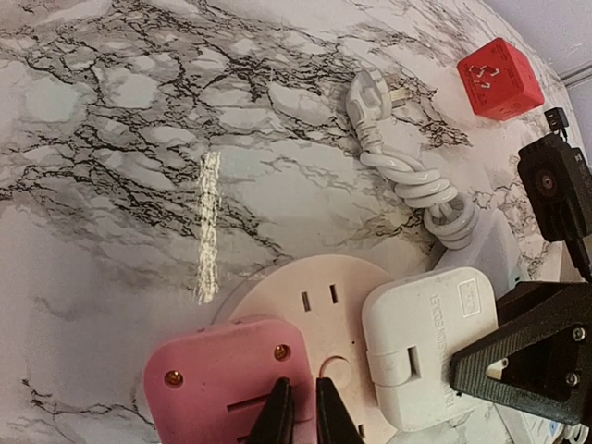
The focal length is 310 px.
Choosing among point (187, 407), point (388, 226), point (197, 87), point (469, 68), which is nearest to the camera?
point (187, 407)

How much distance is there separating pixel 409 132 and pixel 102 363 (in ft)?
0.741

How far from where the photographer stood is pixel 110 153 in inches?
4.77

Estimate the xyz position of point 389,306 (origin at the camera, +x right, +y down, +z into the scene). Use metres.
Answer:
(0.033, 0.029, 0.112)

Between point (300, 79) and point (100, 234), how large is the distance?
0.449 feet

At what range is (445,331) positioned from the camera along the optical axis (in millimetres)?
110

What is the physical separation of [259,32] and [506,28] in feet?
1.603

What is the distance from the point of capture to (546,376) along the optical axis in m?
0.105

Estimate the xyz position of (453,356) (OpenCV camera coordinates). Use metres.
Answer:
(0.060, 0.051, 0.107)

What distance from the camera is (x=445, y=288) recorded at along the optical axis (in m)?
0.112

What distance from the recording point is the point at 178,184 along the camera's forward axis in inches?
5.25

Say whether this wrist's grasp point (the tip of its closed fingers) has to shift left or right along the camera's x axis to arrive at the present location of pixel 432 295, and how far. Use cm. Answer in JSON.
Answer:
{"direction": "right", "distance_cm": 4.9}

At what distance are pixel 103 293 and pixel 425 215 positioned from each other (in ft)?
0.611

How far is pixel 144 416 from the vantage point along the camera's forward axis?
0.360 feet

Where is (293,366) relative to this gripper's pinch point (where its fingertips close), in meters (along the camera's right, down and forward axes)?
(-0.004, -0.007, 0.003)

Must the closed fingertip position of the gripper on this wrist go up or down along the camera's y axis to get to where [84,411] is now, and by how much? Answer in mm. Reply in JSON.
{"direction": "down", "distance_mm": 27}

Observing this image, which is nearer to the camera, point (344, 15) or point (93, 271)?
point (93, 271)

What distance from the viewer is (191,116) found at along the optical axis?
0.140m

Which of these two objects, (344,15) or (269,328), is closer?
(269,328)

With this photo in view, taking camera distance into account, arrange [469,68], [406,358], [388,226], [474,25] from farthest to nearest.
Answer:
[474,25] > [469,68] > [388,226] > [406,358]

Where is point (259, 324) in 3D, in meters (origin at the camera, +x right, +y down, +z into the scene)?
(-0.013, 0.030, 0.094)

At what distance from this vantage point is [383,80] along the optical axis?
0.522 feet

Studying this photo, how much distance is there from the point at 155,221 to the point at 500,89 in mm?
285

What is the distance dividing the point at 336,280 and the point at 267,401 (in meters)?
0.061

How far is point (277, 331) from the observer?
96 millimetres

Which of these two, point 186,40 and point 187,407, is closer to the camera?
point 187,407

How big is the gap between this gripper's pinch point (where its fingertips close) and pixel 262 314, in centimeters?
3.3
